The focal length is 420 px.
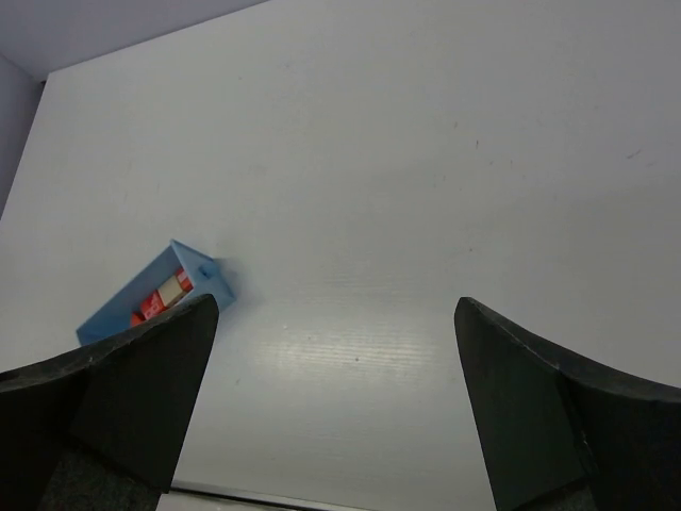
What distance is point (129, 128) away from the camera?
2.237 feet

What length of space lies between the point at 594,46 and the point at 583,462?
50.3 cm

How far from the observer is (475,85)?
476 mm

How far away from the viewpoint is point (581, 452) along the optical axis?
68mm

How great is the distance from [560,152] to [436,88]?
6.38 inches

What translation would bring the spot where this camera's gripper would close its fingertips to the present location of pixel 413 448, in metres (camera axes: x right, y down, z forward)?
(0.065, 0.163, 0.236)

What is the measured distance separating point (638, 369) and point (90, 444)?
395 millimetres

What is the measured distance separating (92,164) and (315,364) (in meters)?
0.533

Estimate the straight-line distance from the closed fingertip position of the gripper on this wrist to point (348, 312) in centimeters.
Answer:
30.3

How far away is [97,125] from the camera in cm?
71.6

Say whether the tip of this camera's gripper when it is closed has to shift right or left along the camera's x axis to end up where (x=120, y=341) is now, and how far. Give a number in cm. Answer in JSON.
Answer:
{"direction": "left", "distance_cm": 4.9}

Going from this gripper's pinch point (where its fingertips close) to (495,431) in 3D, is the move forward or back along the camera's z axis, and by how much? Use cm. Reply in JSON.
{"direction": "back", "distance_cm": 4.1}

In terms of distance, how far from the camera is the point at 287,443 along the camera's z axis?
0.429 metres

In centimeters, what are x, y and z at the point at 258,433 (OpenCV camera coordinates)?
(-9.8, 19.4, 44.4)

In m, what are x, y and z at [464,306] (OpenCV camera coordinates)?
(0.038, 0.018, 0.138)

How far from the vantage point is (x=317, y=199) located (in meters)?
0.505

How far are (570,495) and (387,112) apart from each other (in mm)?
484

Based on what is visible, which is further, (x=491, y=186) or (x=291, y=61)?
(x=291, y=61)

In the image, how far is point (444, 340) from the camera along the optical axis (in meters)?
0.404

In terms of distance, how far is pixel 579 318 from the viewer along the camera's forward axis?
36.9cm

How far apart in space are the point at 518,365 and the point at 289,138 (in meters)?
0.503

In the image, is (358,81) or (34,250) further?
(34,250)

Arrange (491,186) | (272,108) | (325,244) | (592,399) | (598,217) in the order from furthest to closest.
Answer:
(272,108)
(325,244)
(491,186)
(598,217)
(592,399)

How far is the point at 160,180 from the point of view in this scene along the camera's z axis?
617 mm

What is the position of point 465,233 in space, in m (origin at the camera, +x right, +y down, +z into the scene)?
(0.118, -0.019, 0.428)

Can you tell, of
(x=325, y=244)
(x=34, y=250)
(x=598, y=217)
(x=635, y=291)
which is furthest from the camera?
(x=34, y=250)
